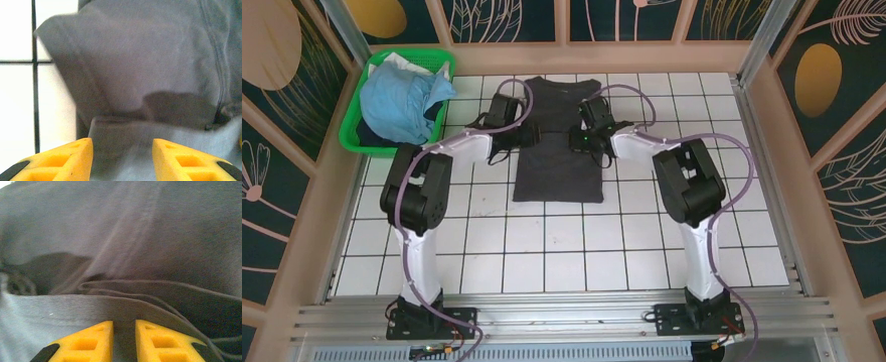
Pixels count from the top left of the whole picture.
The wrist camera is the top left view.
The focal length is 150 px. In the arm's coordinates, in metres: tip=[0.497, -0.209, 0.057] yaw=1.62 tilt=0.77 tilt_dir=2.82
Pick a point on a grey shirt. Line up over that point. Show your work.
Grey shirt: at (143, 60)
Spot straight below the gripper: (115, 143)
Offset right in the picture ≈ 0.032 m
Offset up in the picture ≈ 0.075 m
Picture right, in the arm's axes = (cos(yaw), sin(yaw)) = (cos(1.62), sin(1.62)) = (-0.049, 0.999)
Picture up, in the arm's axes = (-sin(yaw), cos(yaw)) = (-0.999, -0.049)
Move = offset right × picture right + offset up × picture up = 0.032 × (-0.049, 0.999) + 0.075 × (-0.999, -0.049) = (-0.076, 0.028) m
New position = tip + move = (0.497, -0.209) + (-0.076, 0.028) = (0.421, -0.181) m
Distance to move = √((-0.076)² + 0.028²) = 0.081 m
Lined up before the move (within 0.02 m)? 0.081 ≥ 0.02, so no
